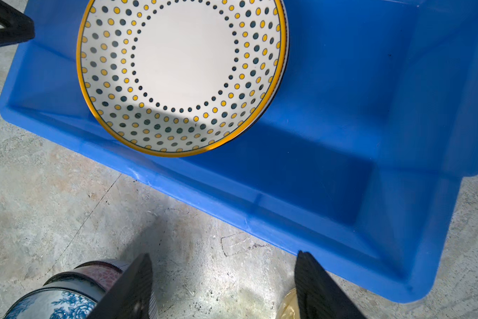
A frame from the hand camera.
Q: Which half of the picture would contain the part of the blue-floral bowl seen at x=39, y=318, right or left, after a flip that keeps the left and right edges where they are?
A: left
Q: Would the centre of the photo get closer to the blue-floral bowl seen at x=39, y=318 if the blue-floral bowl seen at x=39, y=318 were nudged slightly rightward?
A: yes
